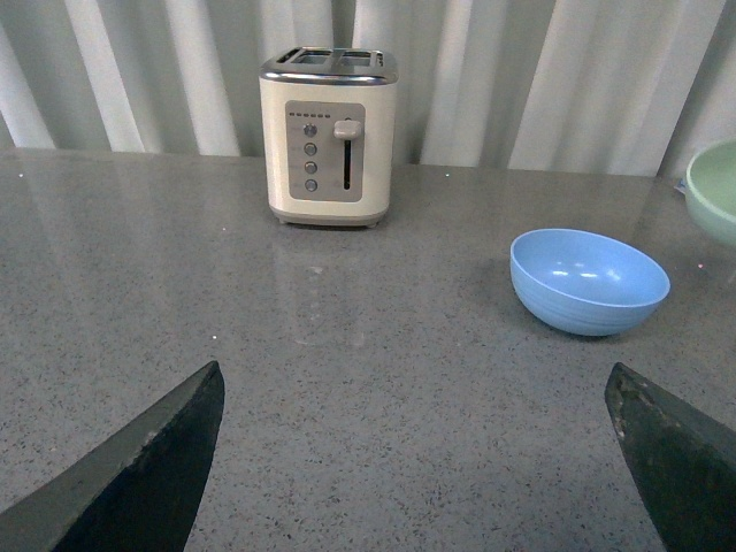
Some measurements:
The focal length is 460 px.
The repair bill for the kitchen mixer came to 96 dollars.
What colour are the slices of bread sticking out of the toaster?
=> No bread is sticking out of the toaster.
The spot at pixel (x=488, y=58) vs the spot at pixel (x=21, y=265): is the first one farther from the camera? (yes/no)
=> Yes
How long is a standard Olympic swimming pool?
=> A standard Olympic swimming pool is 50 metres long.
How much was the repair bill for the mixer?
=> 96 dollars
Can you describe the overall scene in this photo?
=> A cream toaster with a metallic top stands near the back of a grey speckled surface, with a light blue bowl to its right and part of a pale green object at the right edge. Pale, curtain-like folds hang behind the surface. Two dark gripper fingers reach in from the lower corners.
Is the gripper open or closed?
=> It is open.
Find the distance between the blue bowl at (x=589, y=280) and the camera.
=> Approx. 17.8 inches
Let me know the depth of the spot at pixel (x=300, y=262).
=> Approx. 19.8 inches
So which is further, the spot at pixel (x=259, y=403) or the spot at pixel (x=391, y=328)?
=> The spot at pixel (x=391, y=328)
